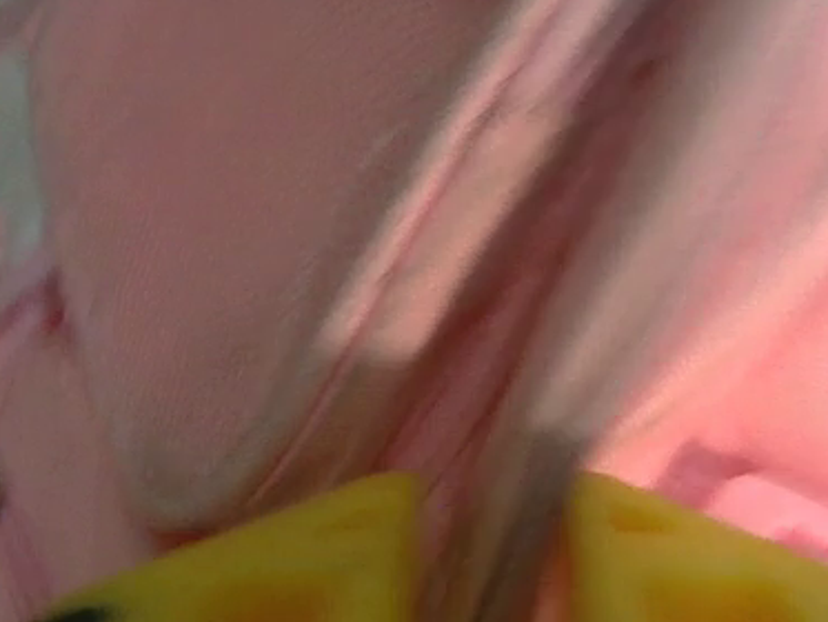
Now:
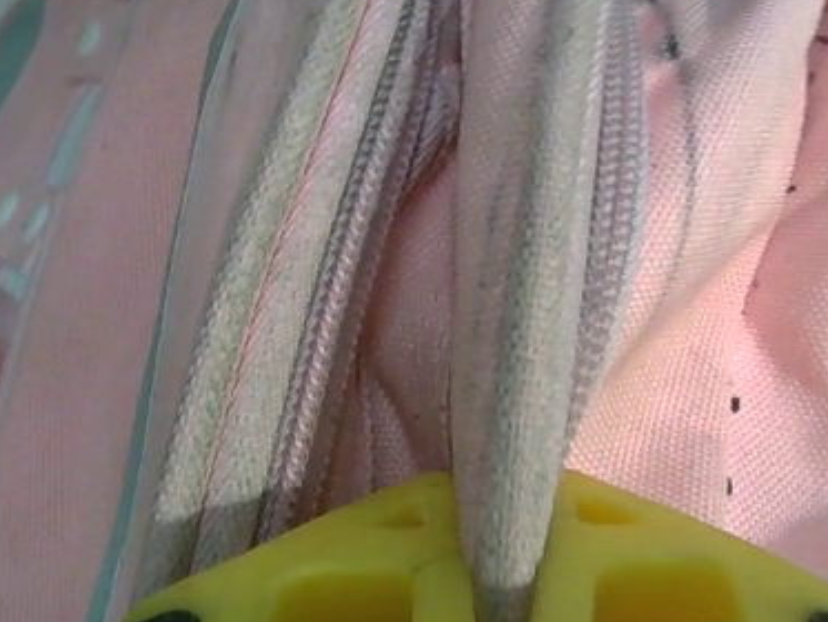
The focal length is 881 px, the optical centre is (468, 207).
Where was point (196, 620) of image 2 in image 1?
on the gripper
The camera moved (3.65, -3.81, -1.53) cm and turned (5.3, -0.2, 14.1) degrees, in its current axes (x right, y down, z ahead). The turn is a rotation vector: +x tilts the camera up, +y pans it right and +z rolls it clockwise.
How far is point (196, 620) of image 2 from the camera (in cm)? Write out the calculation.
Match in image 1: it moves with the camera, so can't triangulate
Depth by eye ~ 6.4 cm
